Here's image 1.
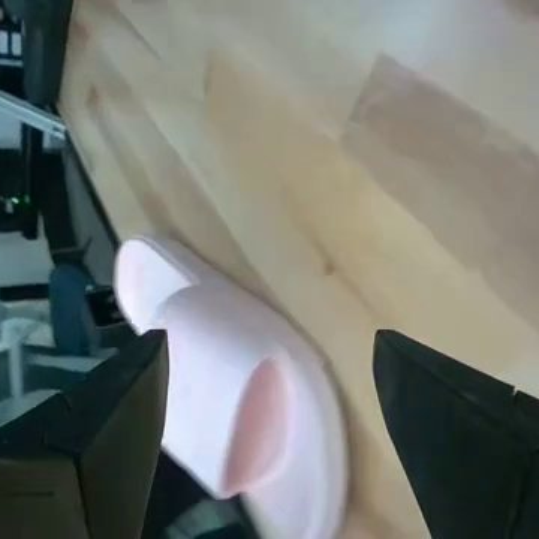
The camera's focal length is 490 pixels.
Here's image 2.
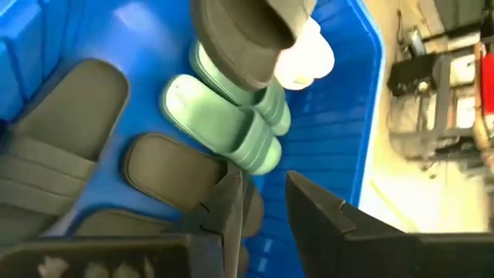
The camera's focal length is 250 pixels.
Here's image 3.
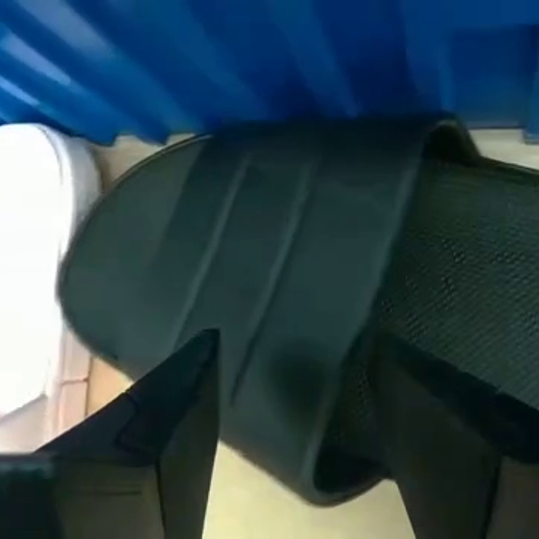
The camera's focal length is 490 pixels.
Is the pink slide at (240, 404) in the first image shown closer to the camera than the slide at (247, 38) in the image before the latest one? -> no
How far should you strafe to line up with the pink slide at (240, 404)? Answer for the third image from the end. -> 9 millimetres left
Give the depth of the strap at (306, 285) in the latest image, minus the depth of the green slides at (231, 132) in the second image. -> -284 millimetres
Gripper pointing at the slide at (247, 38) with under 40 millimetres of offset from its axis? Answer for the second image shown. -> no
